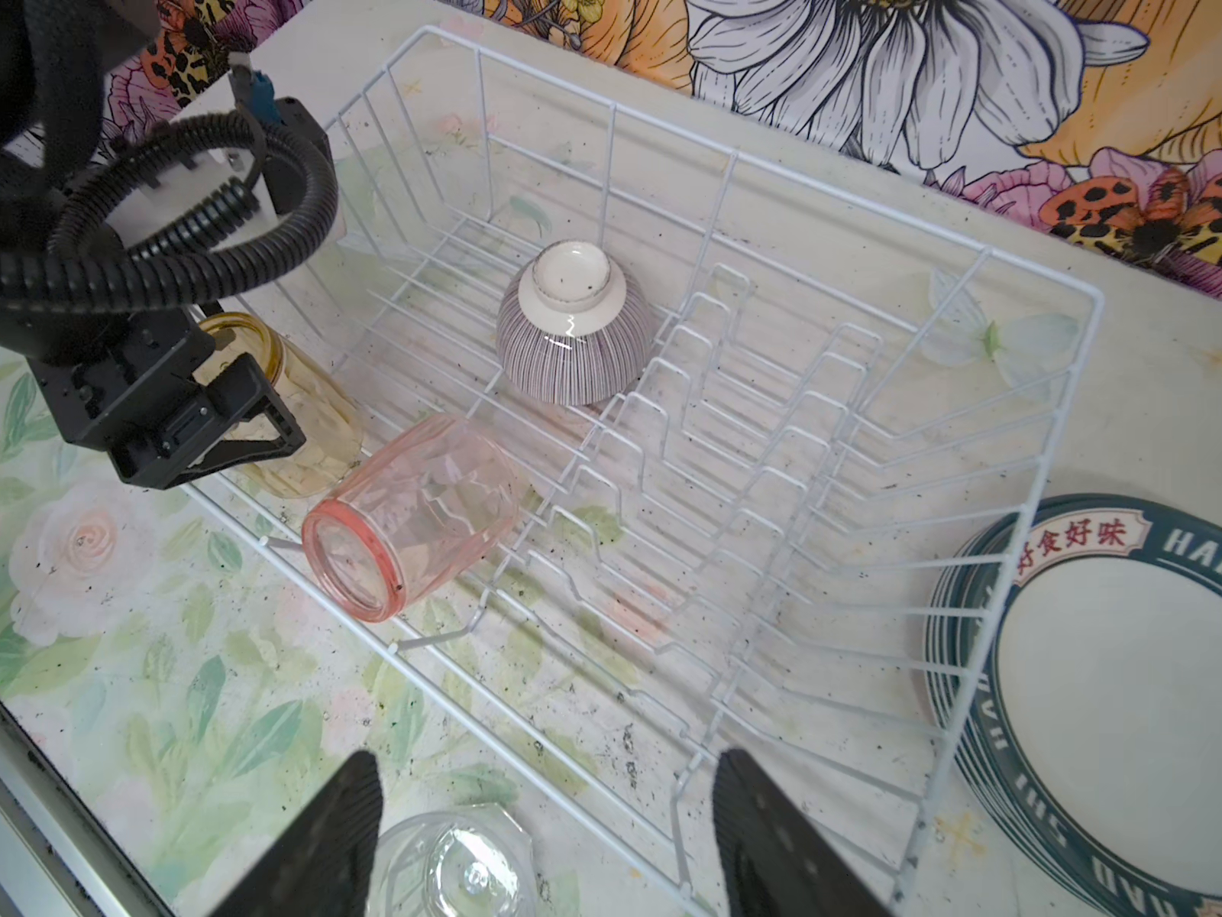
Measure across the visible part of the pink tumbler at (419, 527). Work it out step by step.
True span ≈ 7.0 cm
Edge pixels: (367, 460), (457, 575)
Span in the image = sqrt((457 - 367)^2 + (575 - 460)^2) = 146 px
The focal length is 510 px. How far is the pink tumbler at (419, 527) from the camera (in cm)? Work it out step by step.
Distance from the camera = focal length * true span / span in the image = 510 * 7.0 / 146 = 24.5 cm
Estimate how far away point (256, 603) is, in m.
0.348
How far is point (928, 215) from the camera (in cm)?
42.2
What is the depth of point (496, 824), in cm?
29.2
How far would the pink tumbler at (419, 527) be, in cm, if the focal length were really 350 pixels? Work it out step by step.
Distance from the camera = focal length * true span / span in the image = 350 * 7.0 / 146 = 16.8 cm
